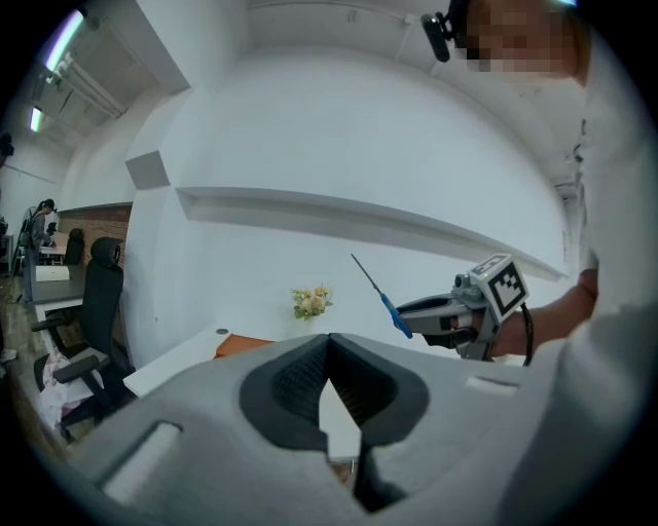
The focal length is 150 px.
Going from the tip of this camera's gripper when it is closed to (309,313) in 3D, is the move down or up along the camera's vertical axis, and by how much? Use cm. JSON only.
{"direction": "down", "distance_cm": 16.8}

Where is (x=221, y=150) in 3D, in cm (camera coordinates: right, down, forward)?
(-57.1, -59.0, 62.1)

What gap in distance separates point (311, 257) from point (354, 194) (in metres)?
0.38

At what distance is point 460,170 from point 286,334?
147.8 cm

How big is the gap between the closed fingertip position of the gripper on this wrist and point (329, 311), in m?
0.75

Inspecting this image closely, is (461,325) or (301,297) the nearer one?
(461,325)

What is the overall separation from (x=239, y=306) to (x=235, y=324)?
0.11 metres

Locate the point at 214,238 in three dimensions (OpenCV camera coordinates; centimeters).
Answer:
(-66.1, -12.9, 77.1)

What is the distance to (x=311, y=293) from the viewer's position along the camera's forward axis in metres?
0.66

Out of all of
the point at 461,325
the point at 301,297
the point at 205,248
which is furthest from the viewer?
the point at 205,248

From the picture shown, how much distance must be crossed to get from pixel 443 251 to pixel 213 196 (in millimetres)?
1485

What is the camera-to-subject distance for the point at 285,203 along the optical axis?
808mm

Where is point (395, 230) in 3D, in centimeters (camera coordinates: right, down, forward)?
(38.9, -18.1, 86.3)

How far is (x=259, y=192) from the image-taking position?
68.7 cm

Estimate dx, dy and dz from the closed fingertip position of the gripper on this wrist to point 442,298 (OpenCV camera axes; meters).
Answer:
(0.177, 0.008, 0.107)

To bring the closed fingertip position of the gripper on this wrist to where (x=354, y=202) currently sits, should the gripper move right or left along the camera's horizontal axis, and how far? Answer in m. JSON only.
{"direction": "right", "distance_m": 0.111}

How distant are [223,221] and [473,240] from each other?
5.586 ft

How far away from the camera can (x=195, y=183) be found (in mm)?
608

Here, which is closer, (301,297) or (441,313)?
(441,313)

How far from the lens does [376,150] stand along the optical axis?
2.264ft

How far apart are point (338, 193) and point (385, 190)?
230mm

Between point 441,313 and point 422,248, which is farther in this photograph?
point 422,248

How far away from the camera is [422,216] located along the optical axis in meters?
0.72

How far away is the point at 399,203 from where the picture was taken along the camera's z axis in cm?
69.3

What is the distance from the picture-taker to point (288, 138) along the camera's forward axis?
652mm

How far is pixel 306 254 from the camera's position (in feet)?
2.68

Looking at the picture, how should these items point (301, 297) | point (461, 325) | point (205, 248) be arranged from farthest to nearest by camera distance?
point (205, 248), point (301, 297), point (461, 325)
